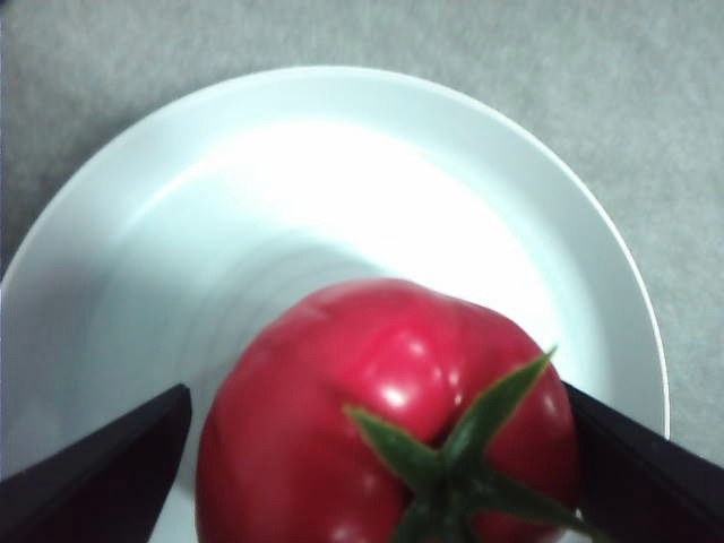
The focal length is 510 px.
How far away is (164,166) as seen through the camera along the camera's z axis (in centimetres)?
14.8

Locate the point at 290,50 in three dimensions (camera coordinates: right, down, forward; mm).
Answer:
(-27, -74, 172)

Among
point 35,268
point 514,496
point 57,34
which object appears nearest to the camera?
point 514,496

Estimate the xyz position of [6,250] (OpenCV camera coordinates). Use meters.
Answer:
(-0.101, -0.006, 0.143)

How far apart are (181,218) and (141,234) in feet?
0.038

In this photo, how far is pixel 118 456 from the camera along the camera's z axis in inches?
3.64

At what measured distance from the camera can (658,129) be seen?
201mm

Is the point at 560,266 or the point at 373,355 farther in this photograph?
the point at 560,266

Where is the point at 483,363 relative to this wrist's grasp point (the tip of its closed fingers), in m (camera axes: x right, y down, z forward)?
(0.018, -0.014, -0.036)

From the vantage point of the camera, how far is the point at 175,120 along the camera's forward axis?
0.145 metres

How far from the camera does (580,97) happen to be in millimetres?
195

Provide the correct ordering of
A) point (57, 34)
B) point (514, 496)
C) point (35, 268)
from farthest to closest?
point (57, 34), point (35, 268), point (514, 496)

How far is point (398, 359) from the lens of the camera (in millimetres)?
82

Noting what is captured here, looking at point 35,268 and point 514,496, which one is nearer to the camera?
point 514,496

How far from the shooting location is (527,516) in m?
0.074

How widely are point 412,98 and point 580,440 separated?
0.110 m

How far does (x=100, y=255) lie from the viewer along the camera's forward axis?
5.55 inches

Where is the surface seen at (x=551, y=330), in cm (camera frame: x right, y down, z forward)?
(6.0, 2.0, 17.1)

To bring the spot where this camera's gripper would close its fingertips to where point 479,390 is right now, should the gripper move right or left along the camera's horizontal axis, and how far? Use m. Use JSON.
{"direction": "right", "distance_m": 0.017}

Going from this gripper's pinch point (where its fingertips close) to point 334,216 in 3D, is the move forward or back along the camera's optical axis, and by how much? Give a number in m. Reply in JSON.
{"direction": "forward", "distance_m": 0.038}

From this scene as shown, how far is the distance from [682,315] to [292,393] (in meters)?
0.165

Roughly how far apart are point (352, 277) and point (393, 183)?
0.112ft

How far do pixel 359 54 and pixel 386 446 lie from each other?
0.475 feet

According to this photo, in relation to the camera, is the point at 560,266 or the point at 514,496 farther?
the point at 560,266

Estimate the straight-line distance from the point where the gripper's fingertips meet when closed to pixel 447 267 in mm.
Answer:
59

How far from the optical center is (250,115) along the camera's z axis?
0.155 metres
